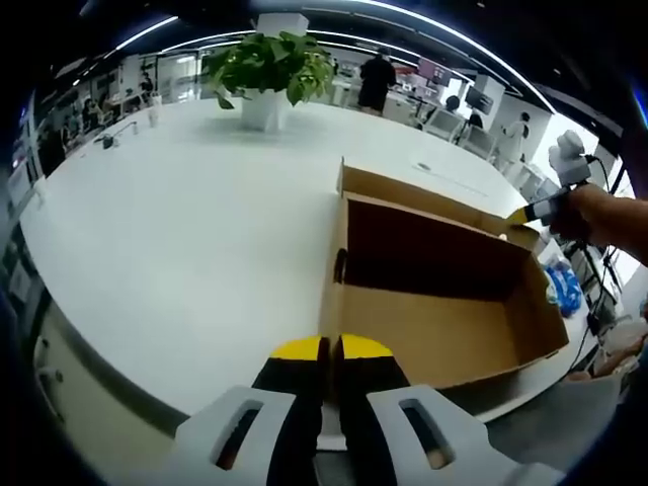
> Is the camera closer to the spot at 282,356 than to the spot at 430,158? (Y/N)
Y.
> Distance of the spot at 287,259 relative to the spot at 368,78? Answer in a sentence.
In the real scene, the spot at 368,78 and the spot at 287,259 are separated by 291.3 cm, point to point.
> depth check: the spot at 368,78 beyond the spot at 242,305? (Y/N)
Y.
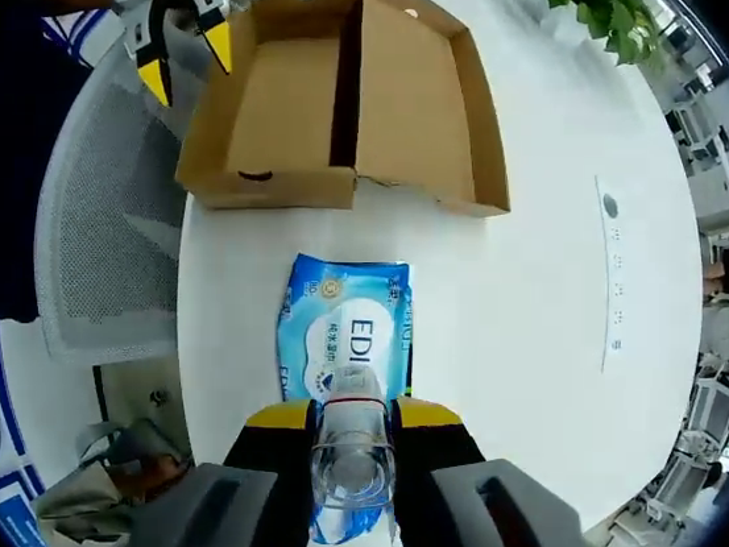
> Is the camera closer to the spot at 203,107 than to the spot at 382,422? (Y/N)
N.
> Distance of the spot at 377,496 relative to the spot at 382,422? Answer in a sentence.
In the real scene, the spot at 382,422 and the spot at 377,496 are separated by 3.0 cm, point to point.
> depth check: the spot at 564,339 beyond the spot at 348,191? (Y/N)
Y.
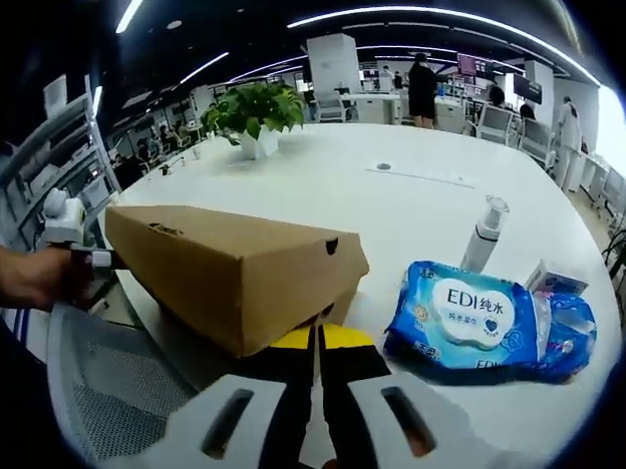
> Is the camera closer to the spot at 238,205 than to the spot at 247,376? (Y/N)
N.
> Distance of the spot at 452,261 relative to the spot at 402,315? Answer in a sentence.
In the real scene, the spot at 402,315 and the spot at 452,261 are separated by 15.1 cm, point to point.
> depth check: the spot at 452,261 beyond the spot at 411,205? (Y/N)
N.
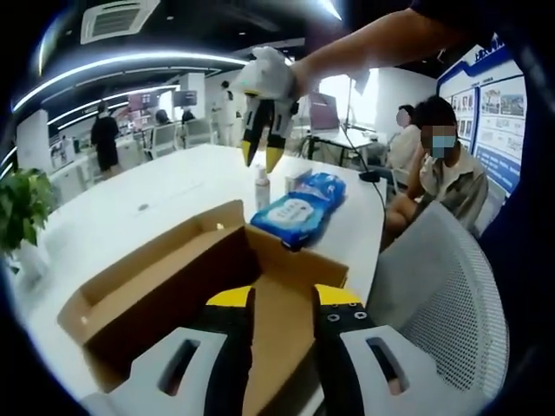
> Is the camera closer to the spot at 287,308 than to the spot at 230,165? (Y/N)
Y.
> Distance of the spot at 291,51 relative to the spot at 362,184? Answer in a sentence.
In the real scene, the spot at 362,184 and the spot at 291,51 are separated by 498.6 cm, point to point.
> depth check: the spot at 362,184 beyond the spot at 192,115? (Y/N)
N.
